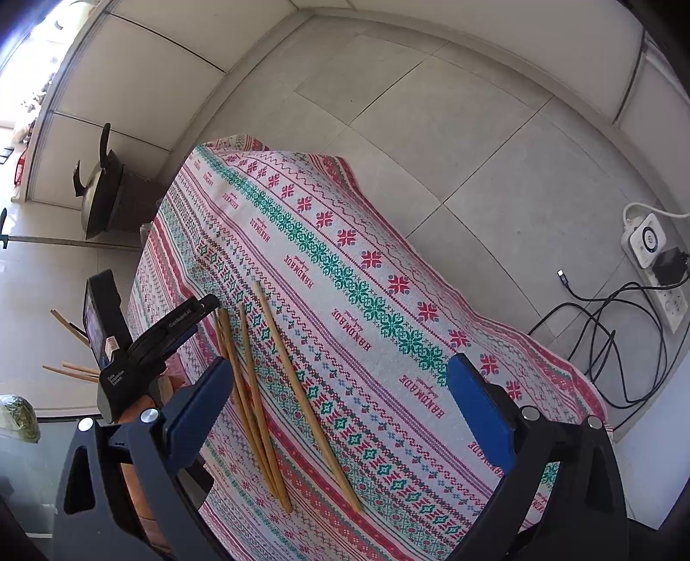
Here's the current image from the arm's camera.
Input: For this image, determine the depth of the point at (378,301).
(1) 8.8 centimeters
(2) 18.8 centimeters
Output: (2) 18.8 centimeters
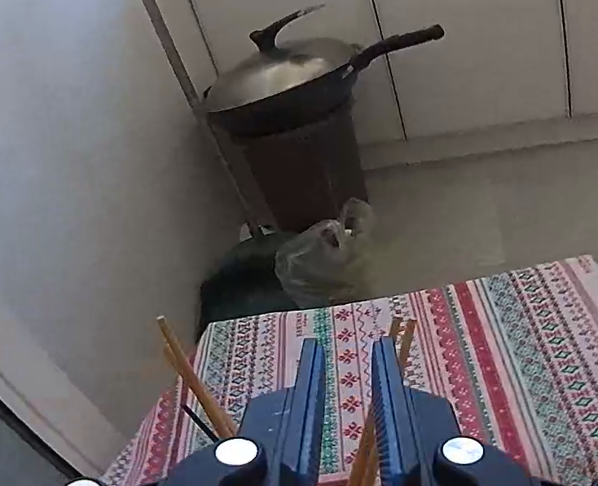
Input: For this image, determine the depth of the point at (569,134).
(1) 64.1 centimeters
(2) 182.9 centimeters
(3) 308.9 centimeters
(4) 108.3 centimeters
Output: (4) 108.3 centimeters
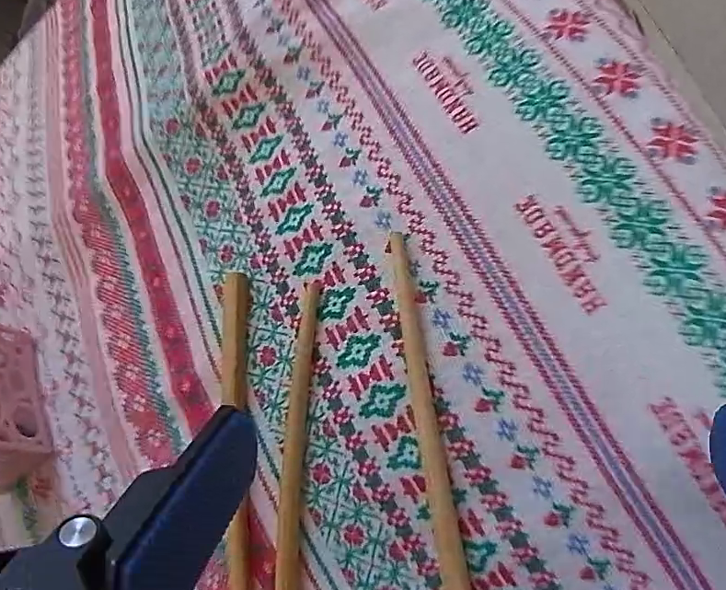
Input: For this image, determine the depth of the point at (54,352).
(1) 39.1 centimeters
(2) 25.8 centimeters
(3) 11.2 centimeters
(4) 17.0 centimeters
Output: (2) 25.8 centimeters
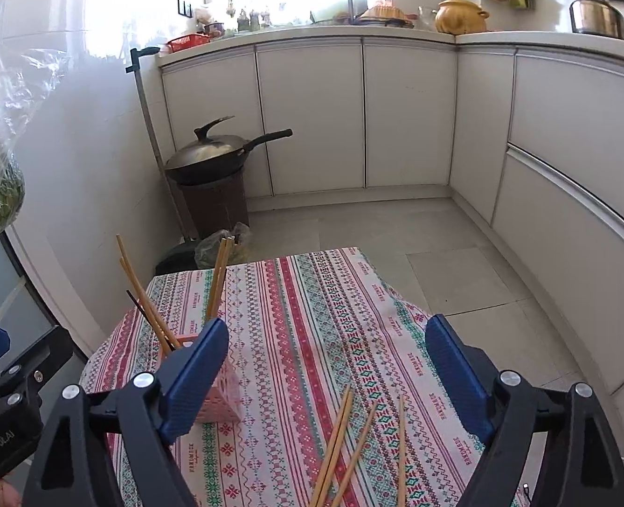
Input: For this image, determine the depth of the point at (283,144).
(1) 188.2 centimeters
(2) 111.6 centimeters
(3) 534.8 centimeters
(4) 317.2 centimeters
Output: (2) 111.6 centimeters
